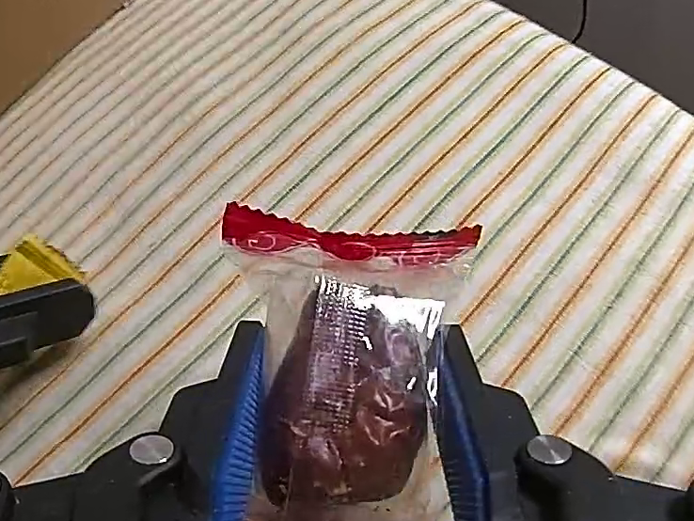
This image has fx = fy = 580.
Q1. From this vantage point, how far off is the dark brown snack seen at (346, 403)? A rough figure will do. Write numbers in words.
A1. ten centimetres

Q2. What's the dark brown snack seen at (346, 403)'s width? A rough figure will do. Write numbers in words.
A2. three centimetres

